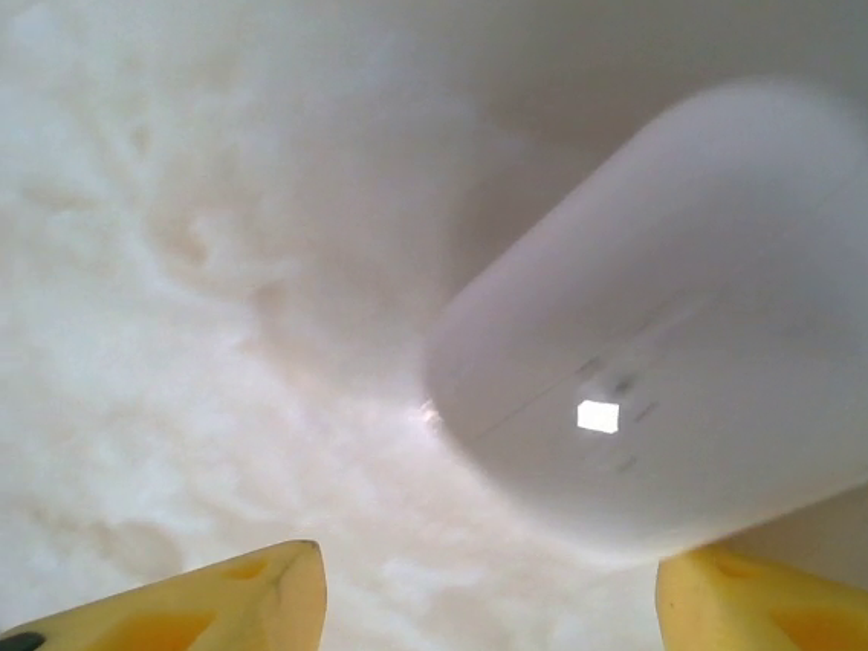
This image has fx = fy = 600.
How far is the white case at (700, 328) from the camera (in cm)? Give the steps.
Actual size ≈ 5.3 cm
Edges: (577, 188), (841, 489)
Size in pixels = √((841 - 577)² + (489 - 188)²) = 400 px
Depth = focal length × actual size / size in pixels = 600 × 5.3 / 400 = 8.0 cm
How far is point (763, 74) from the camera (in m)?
0.064
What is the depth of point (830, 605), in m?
0.070
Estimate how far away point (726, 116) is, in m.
0.067
